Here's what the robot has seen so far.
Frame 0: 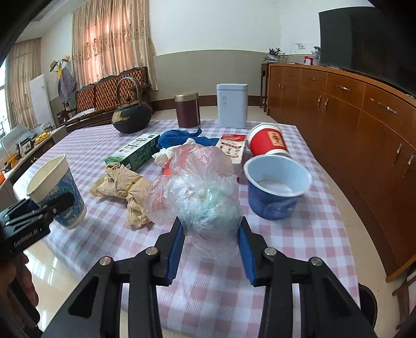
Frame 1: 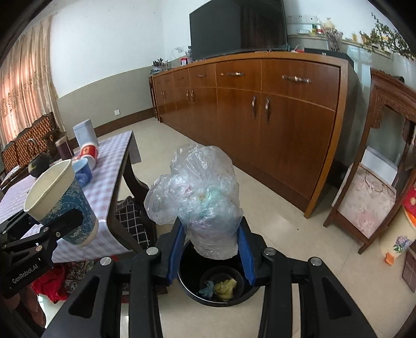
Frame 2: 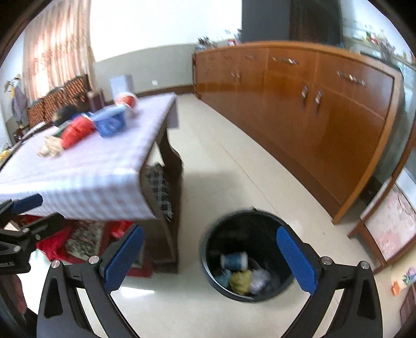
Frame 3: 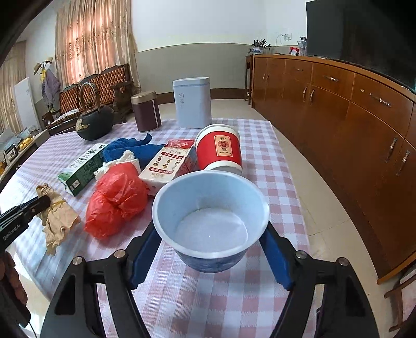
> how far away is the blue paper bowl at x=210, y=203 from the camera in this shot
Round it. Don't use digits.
Six inches.
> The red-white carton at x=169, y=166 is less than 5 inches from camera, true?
No.
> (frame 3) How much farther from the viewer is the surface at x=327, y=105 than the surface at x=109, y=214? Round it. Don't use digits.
Twenty-two inches.
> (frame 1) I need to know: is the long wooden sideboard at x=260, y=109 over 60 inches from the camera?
No.
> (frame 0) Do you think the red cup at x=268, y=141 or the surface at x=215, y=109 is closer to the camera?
The red cup at x=268, y=141.
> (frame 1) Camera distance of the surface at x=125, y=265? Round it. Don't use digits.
Three inches.
